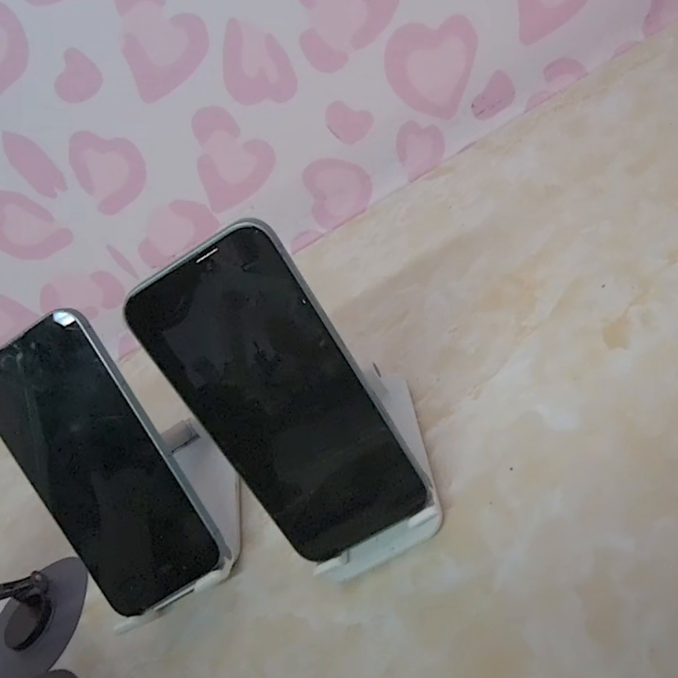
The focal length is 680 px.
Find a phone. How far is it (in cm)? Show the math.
Position in the image: (236, 334)
Edges: (186, 257), (370, 537)
Apparent size = √((370 − 186)² + (537 − 257)²) = 335 px
Real size ≈ 14.4 cm
Distance from the camera = focal length × real size / apparent size = 680 × 14.4 / 335 = 29.2 cm
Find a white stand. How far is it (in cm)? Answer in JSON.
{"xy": [363, 556], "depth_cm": 32.3}
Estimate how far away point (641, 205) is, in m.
0.396
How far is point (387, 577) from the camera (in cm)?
32.3
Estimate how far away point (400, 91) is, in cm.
53.6
